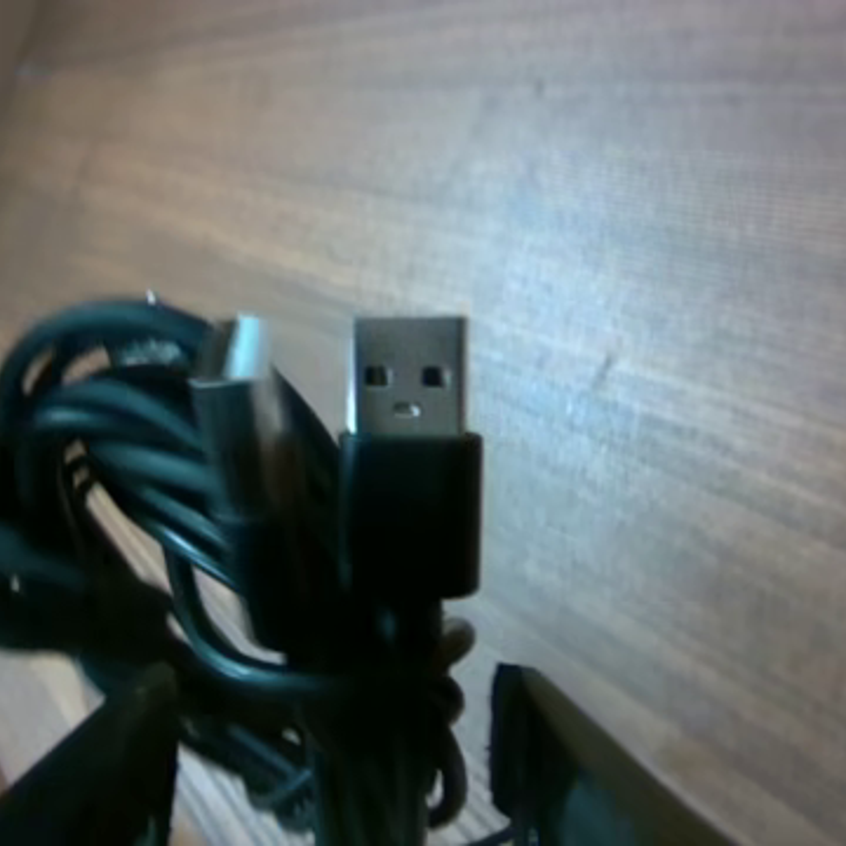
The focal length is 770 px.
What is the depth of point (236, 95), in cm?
45.2
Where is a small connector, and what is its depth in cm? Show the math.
Pixel: (407, 384)
Edges: (352, 374), (467, 377)
Size in pixels = √((467 - 352)² + (377 - 374)²) = 115 px
Actual size ≈ 1.3 cm
Depth = focal length × actual size / size in pixels = 770 × 1.3 / 115 = 8.7 cm
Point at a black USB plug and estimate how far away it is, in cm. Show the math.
Pixel: (412, 450)
Edges: (410, 318), (410, 602)
Size in pixels = 602 - 318 = 284 px
Actual size ≈ 3.3 cm
Depth = focal length × actual size / size in pixels = 770 × 3.3 / 284 = 8.9 cm
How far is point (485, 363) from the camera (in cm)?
28.5
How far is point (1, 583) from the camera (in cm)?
12.1
